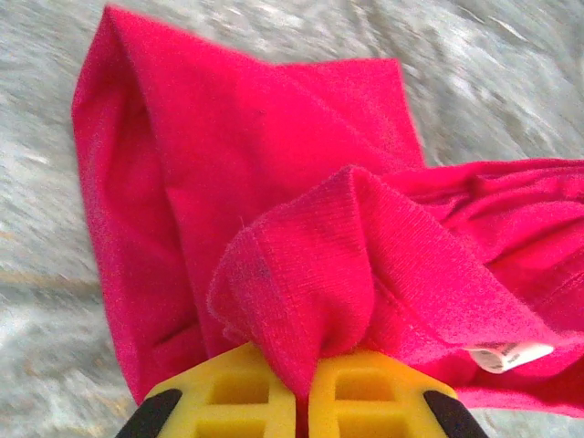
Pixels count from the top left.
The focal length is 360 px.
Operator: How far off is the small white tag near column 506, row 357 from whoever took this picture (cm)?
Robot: Depth: 9.8 centimetres.
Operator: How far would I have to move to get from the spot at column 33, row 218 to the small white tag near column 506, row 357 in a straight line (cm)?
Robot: Around 17.2 centimetres, point to point.
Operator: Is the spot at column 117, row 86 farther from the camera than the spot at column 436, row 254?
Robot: yes
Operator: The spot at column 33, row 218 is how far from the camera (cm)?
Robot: Maybe 14.0 centimetres.
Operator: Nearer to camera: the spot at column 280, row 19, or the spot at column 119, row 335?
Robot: the spot at column 119, row 335
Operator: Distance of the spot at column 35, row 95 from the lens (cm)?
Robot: Approximately 14.3 centimetres.
